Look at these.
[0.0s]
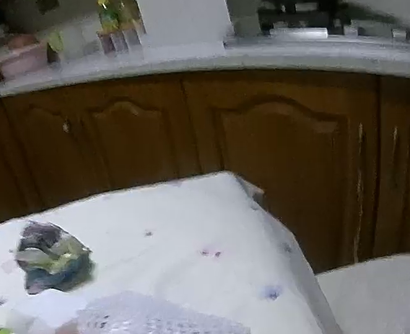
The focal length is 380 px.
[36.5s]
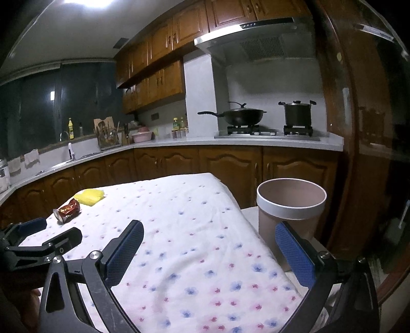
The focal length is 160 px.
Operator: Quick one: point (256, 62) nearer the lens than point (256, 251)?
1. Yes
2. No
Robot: 2
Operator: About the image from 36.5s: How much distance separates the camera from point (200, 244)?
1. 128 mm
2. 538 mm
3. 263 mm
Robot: 3
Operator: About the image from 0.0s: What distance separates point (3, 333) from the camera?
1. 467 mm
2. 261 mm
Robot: 2
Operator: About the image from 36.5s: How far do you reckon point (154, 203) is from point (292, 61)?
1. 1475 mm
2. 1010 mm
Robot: 1
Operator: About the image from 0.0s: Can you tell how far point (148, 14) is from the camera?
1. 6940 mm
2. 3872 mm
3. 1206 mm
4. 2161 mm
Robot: 3
